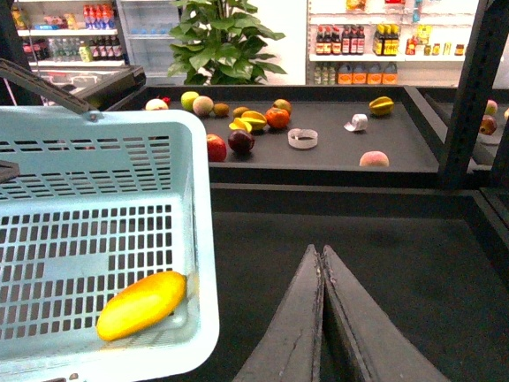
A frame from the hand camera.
Using clock directions with 12 straight ahead, is the mango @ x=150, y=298 nearer 3 o'clock or 9 o'clock for someone in front of the camera facing it?
3 o'clock

If the gripper is at the image centre, which way, right or left, must it move in the image to reach the mango?
left

